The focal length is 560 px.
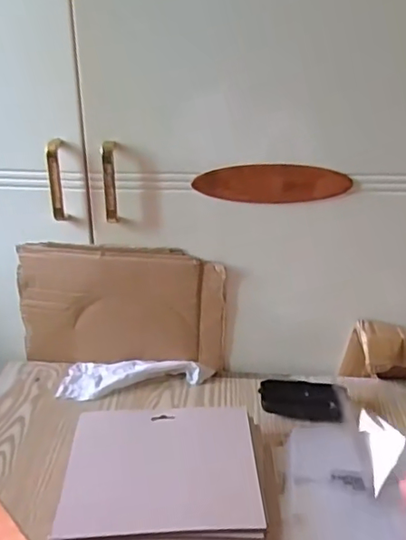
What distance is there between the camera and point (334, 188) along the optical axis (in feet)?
2.235

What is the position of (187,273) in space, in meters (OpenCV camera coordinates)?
(-0.021, 0.004, 0.739)

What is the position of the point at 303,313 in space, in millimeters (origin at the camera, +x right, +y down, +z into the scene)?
(146, 63, 809)

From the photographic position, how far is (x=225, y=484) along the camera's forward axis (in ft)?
1.865

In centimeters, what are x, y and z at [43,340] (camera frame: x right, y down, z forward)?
(-22.9, 10.1, 81.1)

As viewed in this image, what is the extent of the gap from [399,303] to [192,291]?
0.288 metres

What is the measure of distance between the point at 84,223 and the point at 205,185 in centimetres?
17.1

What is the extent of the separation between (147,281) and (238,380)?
0.190 m

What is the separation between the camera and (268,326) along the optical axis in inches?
32.06

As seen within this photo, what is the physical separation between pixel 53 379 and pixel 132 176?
306 mm

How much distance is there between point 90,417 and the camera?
653mm

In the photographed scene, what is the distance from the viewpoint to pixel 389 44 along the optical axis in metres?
0.691

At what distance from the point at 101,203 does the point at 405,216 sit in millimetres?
400

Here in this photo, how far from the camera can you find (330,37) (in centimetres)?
72.8

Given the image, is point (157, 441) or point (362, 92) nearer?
point (157, 441)

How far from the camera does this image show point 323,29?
0.727 m

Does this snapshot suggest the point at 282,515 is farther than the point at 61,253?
No

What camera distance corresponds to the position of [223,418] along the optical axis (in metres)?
0.651

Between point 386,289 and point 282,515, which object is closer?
point 282,515

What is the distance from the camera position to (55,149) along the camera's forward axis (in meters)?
0.683

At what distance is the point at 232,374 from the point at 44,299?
0.282 metres
